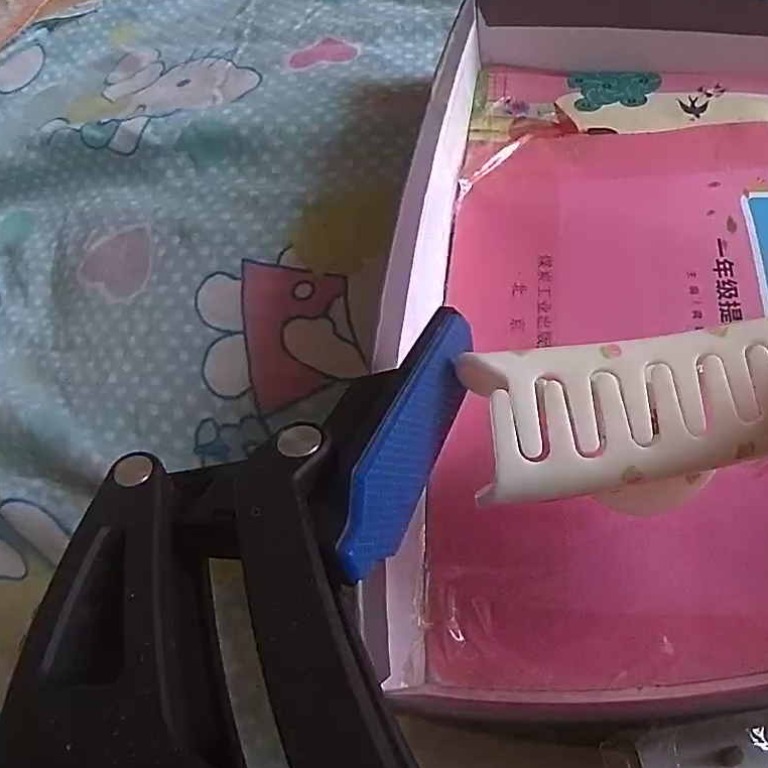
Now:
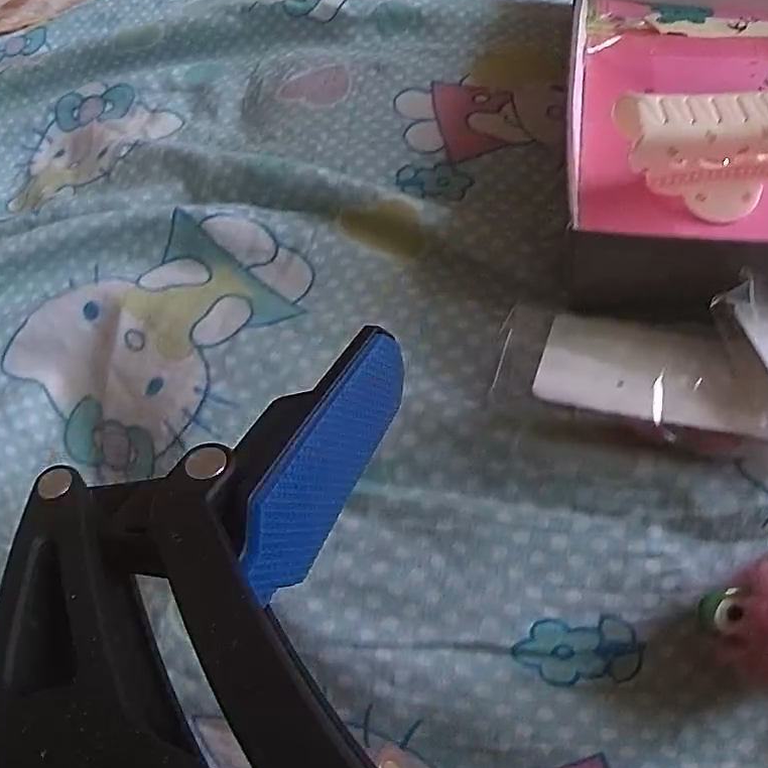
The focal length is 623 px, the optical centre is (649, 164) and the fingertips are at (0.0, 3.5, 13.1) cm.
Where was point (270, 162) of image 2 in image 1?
[51, 420]
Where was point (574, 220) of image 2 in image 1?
[392, 673]
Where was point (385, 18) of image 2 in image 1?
[197, 143]
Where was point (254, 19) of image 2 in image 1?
[56, 153]
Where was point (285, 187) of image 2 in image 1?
[68, 466]
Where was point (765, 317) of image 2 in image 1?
[684, 757]
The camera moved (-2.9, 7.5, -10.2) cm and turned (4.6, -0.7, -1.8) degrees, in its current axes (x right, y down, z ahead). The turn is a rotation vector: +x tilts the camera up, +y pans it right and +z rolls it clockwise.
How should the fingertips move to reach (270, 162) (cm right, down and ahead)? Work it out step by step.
Same point in image 1: (51, 420)
Lens distortion: too large to triangulate
Depth by eye ≈ 19.7 cm
Right of the camera ≈ -13.8 cm
Down from the camera ≈ 0.0 cm
From the fingertips = (right, down, depth) - fingertips = (-13.8, 0.0, 19.7) - (0.0, 3.5, 13.1) = (-13.8, -3.5, 6.6) cm
If I closed now, would that point be between the fingertips? no
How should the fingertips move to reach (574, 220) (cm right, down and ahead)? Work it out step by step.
Same point in image 1: (392, 673)
Lens distortion: too large to triangulate
Depth by eye ≈ 16.4 cm
Right of the camera = (x - centre x) × depth / focal length = (574 - 649) × 16.4 / 623 = -2.0 cm
Down from the camera = (y - centre y) × depth / focal length = (220 - 164) × 16.4 / 623 = 1.5 cm
From the fingertips = (right, down, depth) - fingertips = (-2.0, 1.5, 16.4) - (0.0, 3.5, 13.1) = (-2.0, -2.0, 3.3) cm
If I closed now, would that point be between the fingertips? no
